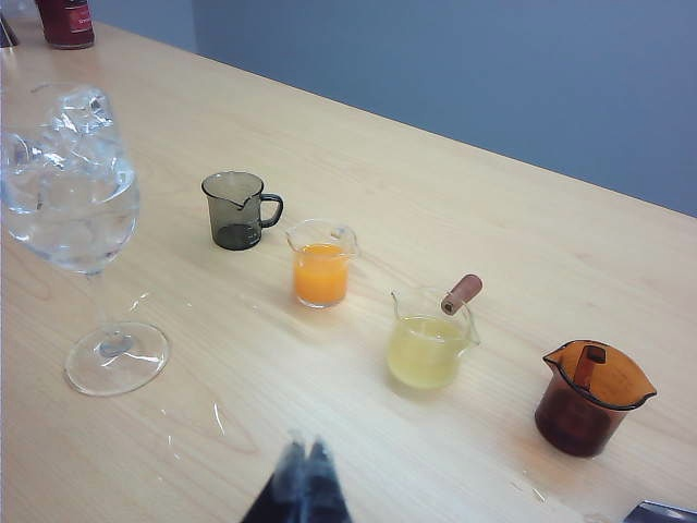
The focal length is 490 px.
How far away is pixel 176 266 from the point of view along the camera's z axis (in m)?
0.476

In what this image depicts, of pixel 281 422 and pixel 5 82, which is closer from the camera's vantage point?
pixel 281 422

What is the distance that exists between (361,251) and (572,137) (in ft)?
4.265

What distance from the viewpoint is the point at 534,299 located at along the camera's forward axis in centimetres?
48.4

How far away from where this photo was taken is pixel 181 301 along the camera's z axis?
439 millimetres

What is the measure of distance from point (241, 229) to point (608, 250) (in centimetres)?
40.6

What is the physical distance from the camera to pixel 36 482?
0.993 ft

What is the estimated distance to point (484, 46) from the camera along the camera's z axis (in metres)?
1.588

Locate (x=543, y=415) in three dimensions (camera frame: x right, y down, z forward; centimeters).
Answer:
(13.5, 11.1, 35.6)

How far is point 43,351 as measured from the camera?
382 mm

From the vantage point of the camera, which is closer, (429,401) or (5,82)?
(429,401)

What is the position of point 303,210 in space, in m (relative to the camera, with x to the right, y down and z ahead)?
(-0.060, -0.057, 0.574)

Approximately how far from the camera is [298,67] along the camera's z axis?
209.1 cm

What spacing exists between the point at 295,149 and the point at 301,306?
326mm

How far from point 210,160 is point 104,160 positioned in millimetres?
382

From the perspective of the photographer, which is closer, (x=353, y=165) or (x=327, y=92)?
(x=353, y=165)

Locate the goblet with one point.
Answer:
(76, 218)

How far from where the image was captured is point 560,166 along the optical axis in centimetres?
162.8
